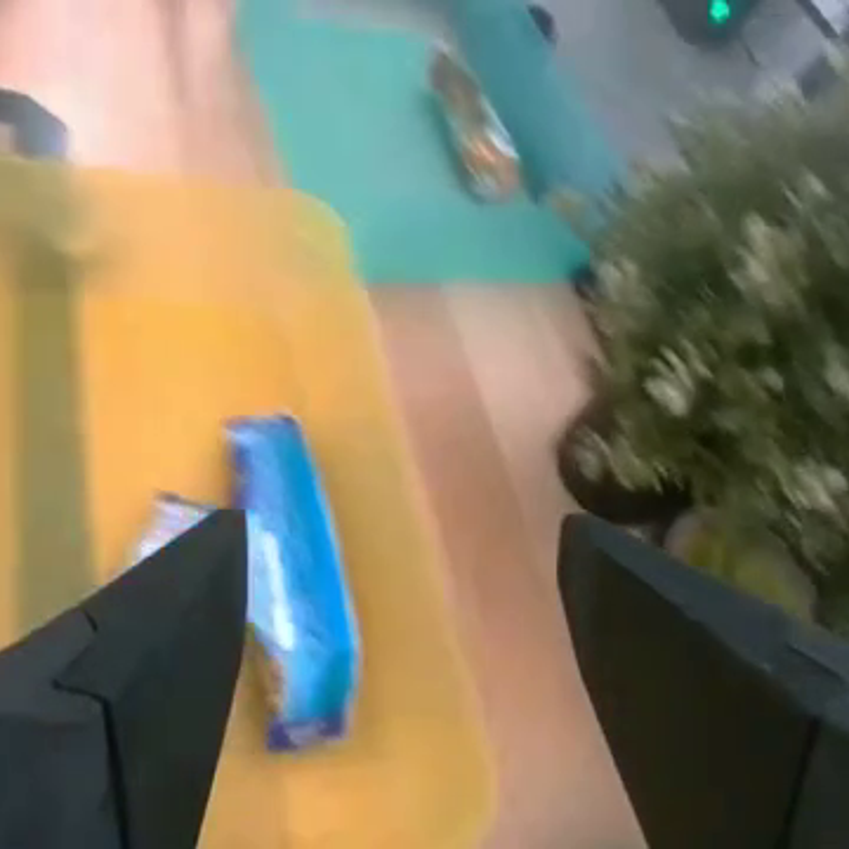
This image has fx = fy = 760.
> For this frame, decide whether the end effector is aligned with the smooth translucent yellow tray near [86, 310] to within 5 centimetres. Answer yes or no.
no
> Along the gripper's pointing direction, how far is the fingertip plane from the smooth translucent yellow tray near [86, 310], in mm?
244
